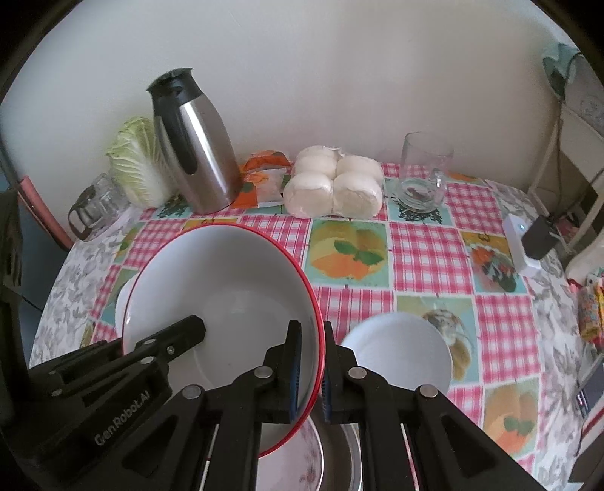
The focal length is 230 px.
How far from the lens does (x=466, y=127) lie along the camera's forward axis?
34.0cm

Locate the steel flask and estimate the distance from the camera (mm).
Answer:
(192,150), 267 mm

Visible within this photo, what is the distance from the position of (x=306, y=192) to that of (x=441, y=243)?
0.706ft

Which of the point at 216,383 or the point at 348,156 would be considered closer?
the point at 216,383

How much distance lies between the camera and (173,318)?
12.9 centimetres

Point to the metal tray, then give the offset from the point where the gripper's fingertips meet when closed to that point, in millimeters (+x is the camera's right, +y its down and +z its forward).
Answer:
(348, 449), offset (33, 110, 11)

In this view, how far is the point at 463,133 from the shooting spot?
35.6 centimetres

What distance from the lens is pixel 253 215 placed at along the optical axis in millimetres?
383

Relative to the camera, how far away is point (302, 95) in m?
0.37

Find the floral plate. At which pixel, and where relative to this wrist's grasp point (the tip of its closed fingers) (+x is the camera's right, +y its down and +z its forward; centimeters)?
[302, 464], offset (-0.5, 13.9, 2.0)

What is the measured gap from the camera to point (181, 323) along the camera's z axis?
12.8cm

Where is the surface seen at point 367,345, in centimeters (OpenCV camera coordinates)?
(6.0, 7.8, 21.4)

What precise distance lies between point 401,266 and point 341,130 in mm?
318

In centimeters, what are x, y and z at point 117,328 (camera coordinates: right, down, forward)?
(-24.4, 8.1, 21.9)

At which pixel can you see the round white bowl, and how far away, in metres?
[399,355], 0.208 metres

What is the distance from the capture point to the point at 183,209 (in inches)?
16.93

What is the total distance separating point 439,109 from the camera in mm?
332

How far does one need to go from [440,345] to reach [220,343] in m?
0.19

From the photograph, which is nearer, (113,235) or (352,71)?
(352,71)

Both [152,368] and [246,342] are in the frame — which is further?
[246,342]

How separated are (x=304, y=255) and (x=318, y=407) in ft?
0.67
